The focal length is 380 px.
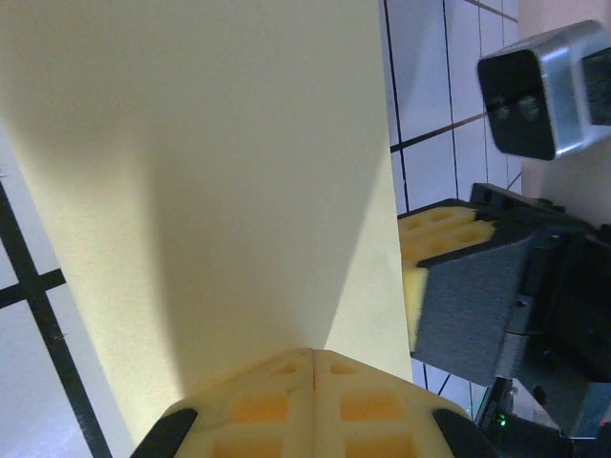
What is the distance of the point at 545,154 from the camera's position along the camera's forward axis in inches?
5.48

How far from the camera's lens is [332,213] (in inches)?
4.44

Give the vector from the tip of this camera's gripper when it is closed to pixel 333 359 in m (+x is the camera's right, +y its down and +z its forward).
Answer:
(0.005, -0.005, -0.009)

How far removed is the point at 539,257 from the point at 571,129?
4.5 centimetres

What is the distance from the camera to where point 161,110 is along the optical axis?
0.290 ft

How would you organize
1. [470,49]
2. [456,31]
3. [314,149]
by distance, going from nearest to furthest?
1. [314,149]
2. [456,31]
3. [470,49]

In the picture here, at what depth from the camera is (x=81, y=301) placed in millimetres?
92

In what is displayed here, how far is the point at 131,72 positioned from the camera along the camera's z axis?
3.37 inches

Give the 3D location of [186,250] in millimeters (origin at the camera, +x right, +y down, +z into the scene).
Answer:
(-29, 5, 94)

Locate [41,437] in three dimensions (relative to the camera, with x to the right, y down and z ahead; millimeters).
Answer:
(-62, 48, 88)

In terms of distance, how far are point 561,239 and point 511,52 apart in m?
0.068

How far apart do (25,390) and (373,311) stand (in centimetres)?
9.4

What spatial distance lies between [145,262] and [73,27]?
0.179 ft

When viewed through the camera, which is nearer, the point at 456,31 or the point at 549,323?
the point at 549,323

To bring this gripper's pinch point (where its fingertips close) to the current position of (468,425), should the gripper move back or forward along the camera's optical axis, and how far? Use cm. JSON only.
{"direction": "back", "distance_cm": 3.4}

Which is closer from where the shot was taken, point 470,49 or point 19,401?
point 19,401

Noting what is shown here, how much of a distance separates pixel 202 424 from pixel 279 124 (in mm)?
73

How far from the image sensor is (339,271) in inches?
4.52

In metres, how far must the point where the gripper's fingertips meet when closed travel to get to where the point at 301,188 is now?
0.048

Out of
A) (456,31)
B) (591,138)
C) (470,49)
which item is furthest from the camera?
(470,49)

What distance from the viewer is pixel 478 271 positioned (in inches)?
4.93

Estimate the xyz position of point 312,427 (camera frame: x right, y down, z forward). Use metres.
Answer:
(0.001, 0.032, 0.061)

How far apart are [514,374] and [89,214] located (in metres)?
0.156

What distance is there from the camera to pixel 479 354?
0.449ft

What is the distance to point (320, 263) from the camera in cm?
11.1

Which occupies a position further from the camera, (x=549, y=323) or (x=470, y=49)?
(x=470, y=49)

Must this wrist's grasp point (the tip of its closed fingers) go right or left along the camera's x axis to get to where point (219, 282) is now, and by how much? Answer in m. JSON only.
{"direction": "left", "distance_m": 0.023}
